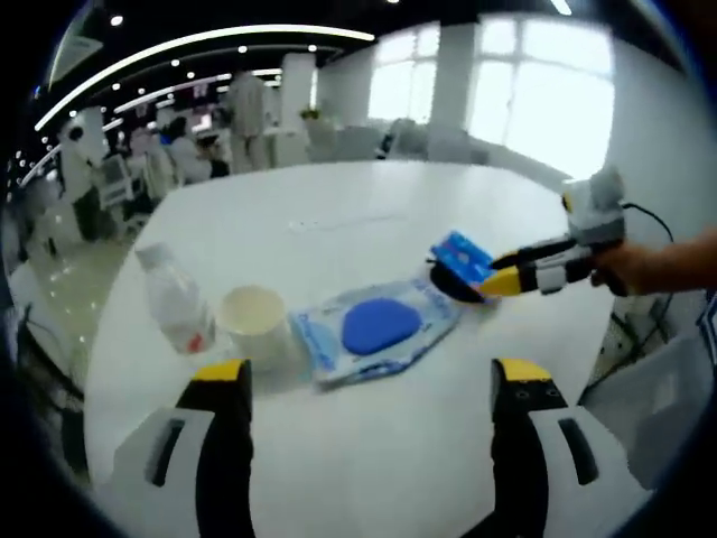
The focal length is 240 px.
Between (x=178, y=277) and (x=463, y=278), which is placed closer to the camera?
(x=178, y=277)

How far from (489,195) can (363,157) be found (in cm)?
88.7

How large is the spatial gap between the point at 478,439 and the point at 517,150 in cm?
274.7

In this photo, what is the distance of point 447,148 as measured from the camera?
148.4cm

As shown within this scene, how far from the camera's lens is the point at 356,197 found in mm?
684

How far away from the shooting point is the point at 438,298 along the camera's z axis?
336 mm

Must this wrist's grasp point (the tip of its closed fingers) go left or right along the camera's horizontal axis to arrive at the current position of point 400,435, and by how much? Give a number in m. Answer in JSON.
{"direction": "right", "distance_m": 0.036}

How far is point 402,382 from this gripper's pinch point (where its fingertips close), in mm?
154

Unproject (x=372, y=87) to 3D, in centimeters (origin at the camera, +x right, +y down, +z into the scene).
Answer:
(10.4, -333.6, 361.5)

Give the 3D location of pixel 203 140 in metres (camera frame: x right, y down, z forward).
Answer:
(-2.162, -1.627, 2.270)

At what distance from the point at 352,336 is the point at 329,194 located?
52.4 centimetres

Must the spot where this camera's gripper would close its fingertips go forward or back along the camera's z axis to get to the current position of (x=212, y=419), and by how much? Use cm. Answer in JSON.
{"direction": "back", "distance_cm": 6.7}

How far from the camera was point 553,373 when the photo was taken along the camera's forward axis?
0.24 m

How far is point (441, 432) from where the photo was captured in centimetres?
19.4

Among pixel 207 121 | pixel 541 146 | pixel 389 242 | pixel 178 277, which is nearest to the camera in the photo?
pixel 178 277

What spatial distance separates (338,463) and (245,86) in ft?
9.18

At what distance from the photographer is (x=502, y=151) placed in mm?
2131

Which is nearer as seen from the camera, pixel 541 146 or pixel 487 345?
pixel 487 345

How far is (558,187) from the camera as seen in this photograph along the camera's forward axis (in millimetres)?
1698

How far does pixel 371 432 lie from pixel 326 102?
6438 millimetres

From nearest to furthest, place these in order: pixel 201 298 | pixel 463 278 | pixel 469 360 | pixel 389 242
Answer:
pixel 201 298 → pixel 469 360 → pixel 463 278 → pixel 389 242

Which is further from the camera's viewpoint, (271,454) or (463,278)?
(463,278)

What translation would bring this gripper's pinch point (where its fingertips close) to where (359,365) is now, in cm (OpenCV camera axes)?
(-0.6, 6.3, 12.4)

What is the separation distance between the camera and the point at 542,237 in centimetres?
62.3

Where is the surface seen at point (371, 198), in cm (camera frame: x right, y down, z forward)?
(1.3, -19.2, 68.8)

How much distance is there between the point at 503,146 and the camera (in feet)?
6.88

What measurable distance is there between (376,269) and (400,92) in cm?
395.5
